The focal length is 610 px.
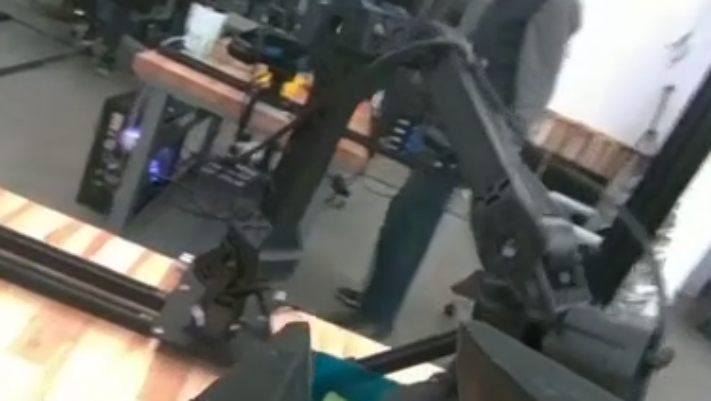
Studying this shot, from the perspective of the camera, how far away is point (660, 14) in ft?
14.72

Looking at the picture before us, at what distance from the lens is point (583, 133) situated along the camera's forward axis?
4.91 m

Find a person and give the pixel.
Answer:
(530,6)

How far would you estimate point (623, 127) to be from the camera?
4780 millimetres

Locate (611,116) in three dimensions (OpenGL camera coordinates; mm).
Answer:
(1952, 636, -4776)

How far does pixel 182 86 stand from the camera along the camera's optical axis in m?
1.86

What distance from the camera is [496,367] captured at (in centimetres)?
8.5

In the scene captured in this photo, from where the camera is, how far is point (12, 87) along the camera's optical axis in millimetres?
3549

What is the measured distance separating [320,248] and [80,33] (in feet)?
9.06

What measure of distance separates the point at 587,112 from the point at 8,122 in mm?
3953

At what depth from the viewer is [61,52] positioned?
454.7cm

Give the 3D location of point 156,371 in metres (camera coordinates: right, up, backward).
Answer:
(-0.214, -0.184, -0.640)

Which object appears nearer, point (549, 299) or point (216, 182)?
point (549, 299)

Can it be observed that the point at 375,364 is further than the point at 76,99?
No

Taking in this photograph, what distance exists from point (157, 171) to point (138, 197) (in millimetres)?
295

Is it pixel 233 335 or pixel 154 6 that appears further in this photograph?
pixel 154 6

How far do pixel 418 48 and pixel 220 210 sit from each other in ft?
7.59

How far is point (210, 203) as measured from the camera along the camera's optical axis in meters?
2.73
